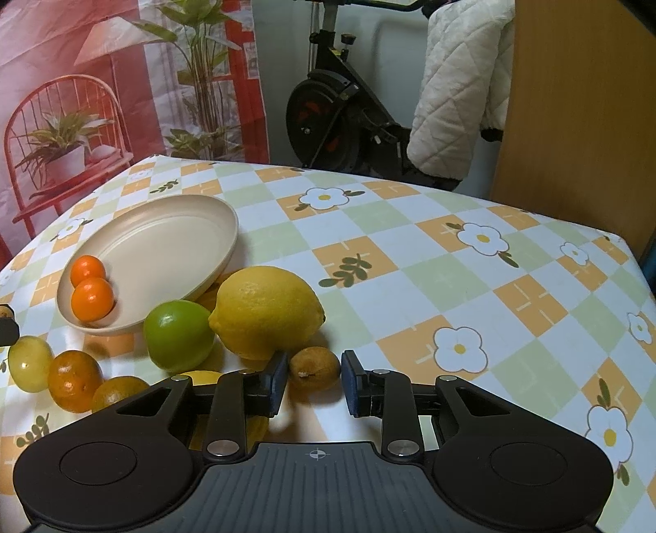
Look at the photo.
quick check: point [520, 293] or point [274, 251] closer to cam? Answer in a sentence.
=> That's point [520, 293].
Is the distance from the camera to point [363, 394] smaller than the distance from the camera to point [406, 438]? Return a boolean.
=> false
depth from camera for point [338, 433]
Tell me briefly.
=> Maybe 154 millimetres.
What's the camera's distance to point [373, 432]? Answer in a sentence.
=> The depth is 153 millimetres.
